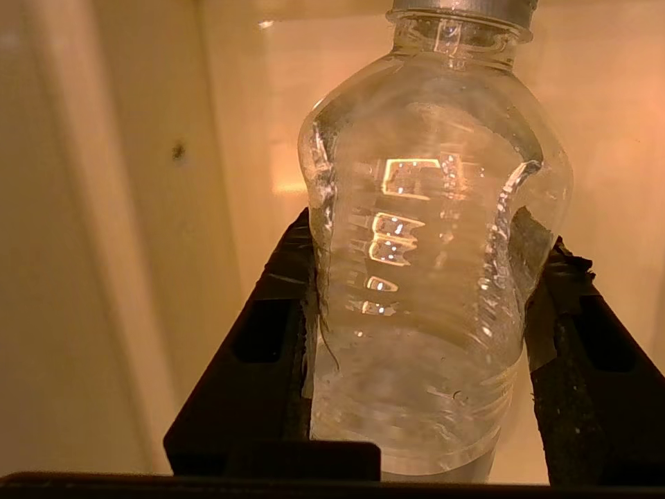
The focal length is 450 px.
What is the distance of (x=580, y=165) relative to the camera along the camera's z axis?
170mm

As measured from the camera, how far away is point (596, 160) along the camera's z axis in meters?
0.167

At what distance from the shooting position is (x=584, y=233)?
0.179 metres

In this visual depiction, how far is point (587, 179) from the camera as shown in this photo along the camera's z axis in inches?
6.72

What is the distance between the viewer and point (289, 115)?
0.183m
